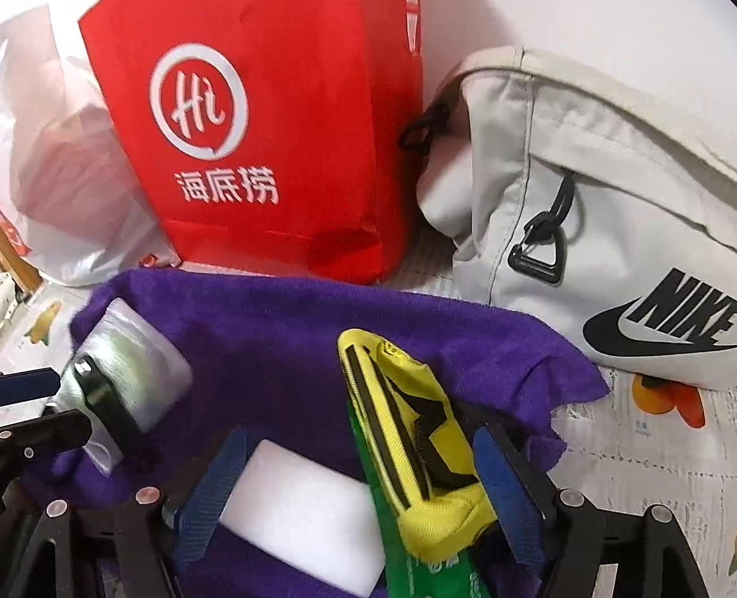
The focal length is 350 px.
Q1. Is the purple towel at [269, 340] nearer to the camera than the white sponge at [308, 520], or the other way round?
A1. The white sponge, by the look of it.

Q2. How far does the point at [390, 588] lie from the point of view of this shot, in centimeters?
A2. Maybe 10.2 cm.

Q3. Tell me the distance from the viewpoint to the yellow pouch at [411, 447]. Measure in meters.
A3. About 0.118 m from the camera.

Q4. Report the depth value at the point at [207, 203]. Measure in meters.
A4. The camera is 0.240 m from the point at [207, 203].

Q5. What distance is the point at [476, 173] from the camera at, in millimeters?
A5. The camera is 186 mm from the point at [476, 173].

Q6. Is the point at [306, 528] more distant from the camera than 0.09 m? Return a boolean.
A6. true

